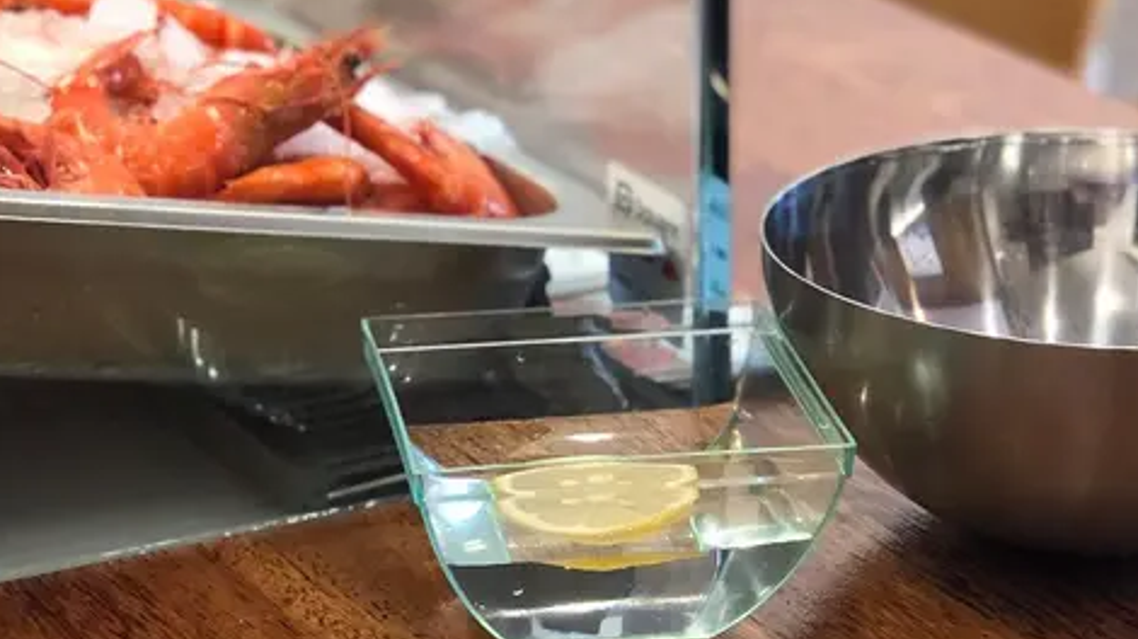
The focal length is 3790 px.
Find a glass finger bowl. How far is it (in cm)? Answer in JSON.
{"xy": [611, 463], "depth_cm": 108.9}
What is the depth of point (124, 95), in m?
1.212
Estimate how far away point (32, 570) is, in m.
1.142
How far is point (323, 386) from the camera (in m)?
1.199
